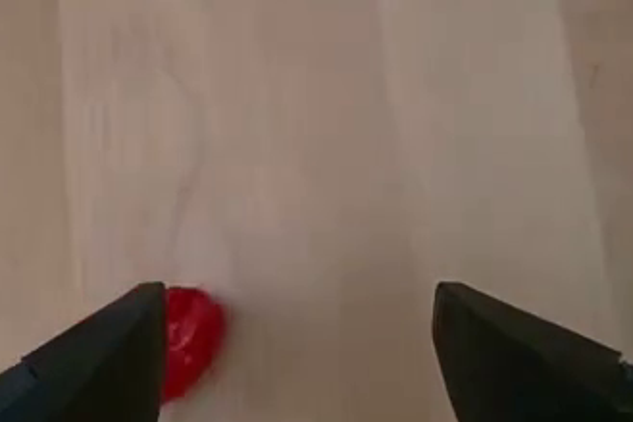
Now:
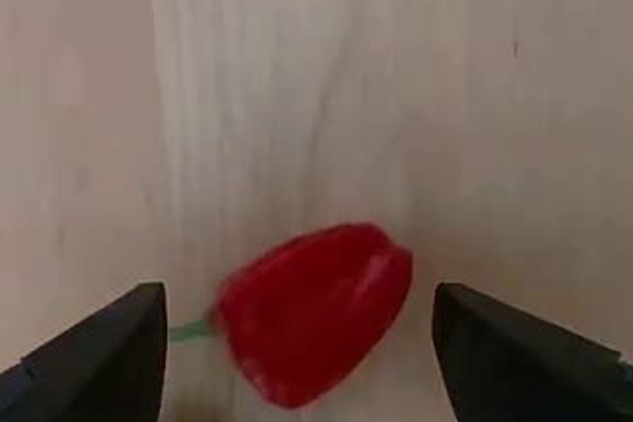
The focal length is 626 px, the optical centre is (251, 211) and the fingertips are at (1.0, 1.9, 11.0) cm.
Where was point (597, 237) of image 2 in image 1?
[367, 305]
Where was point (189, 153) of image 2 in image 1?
[86, 249]
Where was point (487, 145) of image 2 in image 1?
[288, 240]
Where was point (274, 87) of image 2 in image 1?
[144, 203]
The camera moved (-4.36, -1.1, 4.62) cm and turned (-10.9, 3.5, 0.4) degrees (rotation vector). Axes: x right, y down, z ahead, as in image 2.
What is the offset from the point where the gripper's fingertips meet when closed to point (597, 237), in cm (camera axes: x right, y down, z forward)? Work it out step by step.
Same point in image 1: (367, 305)
Lens distortion: small
Without the rotation = (367, 305) rotated by (10.9, -3.5, -0.4) degrees = (327, 184)
Shift in x = 327 - 597 = -270 px
Pixels from centre = 327 - 251 = 76 px
Depth = (focal length * move right - pixels from centre * move ahead) / shift = (626 * (-4.36) - 76 * 4.62) / (-270) = (-2729.36 - 351.12) / (-270) = -3080.48 / (-270) = 11.4 cm
Right of the camera = (x - centre x) * depth / focal length = (597 - 251) * 11.4 / 626 = 6.3 cm
Down from the camera = (y - centre y) * depth / focal length = (237 - 211) * 11.4 / 626 = 0.5 cm
Offset = (right, down, depth) - fingertips = (6.3, 0.5, 11.4) - (1.0, 1.9, 11.0) = (5.3, -1.4, 0.4) cm
Between the fingers? no
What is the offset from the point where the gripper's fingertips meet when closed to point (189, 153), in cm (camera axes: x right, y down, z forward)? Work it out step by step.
Same point in image 1: (86, 249)
Lens distortion: small
Without the rotation = (86, 249) rotated by (10.9, -3.5, -0.4) degrees = (43, 130)
Shift in x = 43 - 189 = -146 px
Pixels from centre = 43 - 251 = -208 px
Depth = (focal length * move right - pixels from centre * move ahead) / shift = (626 * (-4.36) - (-208) * 4.62) / (-146) = (-2729.36 - (-960.96)) / (-146) = -1768.4 / (-146) = 12.1 cm
Right of the camera = (x - centre x) * depth / focal length = (189 - 251) * 12.1 / 626 = -1.2 cm
Down from the camera = (y - centre y) * depth / focal length = (153 - 211) * 12.1 / 626 = -1.1 cm
Offset = (right, down, depth) - fingertips = (-1.2, -1.1, 12.1) - (1.0, 1.9, 11.0) = (-2.2, -3.0, 1.1) cm
Between the fingers? no
